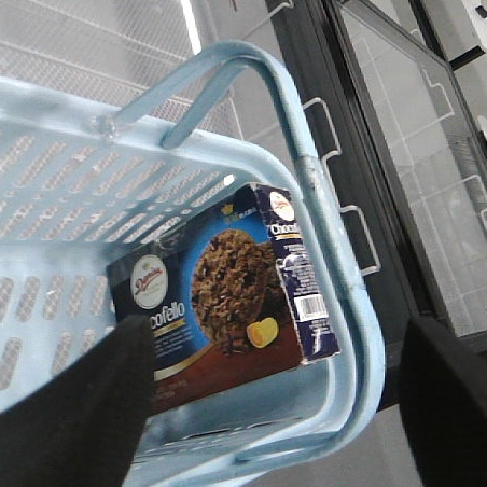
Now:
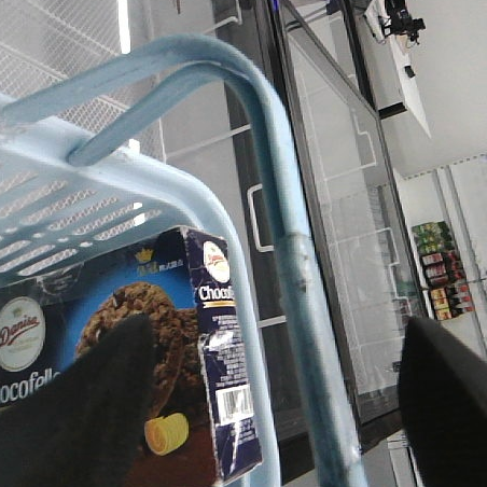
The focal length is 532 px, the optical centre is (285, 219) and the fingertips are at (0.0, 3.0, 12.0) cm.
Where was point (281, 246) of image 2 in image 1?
[297, 165]
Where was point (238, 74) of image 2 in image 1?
[260, 59]
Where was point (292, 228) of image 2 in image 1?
[302, 153]
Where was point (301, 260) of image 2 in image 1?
[310, 171]
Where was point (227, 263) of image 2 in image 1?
[291, 206]
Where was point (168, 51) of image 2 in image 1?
[212, 54]
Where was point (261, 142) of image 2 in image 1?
[277, 104]
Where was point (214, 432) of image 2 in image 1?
[296, 326]
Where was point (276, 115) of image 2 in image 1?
[284, 82]
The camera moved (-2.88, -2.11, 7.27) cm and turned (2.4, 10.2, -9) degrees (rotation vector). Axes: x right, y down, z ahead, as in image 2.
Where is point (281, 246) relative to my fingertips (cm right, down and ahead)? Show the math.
Match in image 1: (297, 165)
Lens distortion: small
With the camera's turn undone = (297, 165) rotated by (-2.4, -10.2, 9) degrees = (209, 182)
Disparity in x = 209 - 281 = -72 px
Pixels from centre = 209 - 285 = -76 px
Depth = (focal length × move right - pixels from centre × move ahead) / disparity = (532 × (-2.88) - (-76) × 7.27) / (-72) = (-1532.16 - (-552.52)) / (-72) = -979.64 / (-72) = 13.6 cm
Right of the camera = (x - centre x) × depth / focal length = (281 - 285) × 13.6 / 532 = -0.1 cm
Down from the camera = (y - centre y) × depth / focal length = (246 - 219) × 13.6 / 532 = 0.7 cm
Offset = (right, down, depth) - fingertips = (-0.1, 0.7, 13.6) - (0.0, 3.0, 12.0) = (-0.1, -2.3, 1.6) cm
Between the fingers? no
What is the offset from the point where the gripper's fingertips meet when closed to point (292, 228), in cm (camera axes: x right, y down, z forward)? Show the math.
Match in image 1: (302, 153)
Lens distortion: small
With the camera's turn undone = (302, 153) rotated by (-2.4, -10.2, 9) degrees = (216, 171)
Disparity in x = 216 - 292 = -76 px
Pixels from centre = 216 - 285 = -69 px
Depth = (focal length × move right - pixels from centre × move ahead) / disparity = (532 × (-2.88) - (-69) × 7.27) / (-76) = (-1532.16 - (-501.63)) / (-76) = -1030.53 / (-76) = 13.6 cm
Right of the camera = (x - centre x) × depth / focal length = (292 - 285) × 13.6 / 532 = 0.2 cm
Down from the camera = (y - centre y) × depth / focal length = (228 - 219) × 13.6 / 532 = 0.2 cm
Offset = (right, down, depth) - fingertips = (0.2, 0.2, 13.6) - (0.0, 3.0, 12.0) = (0.2, -2.8, 1.6) cm
Between the fingers? no
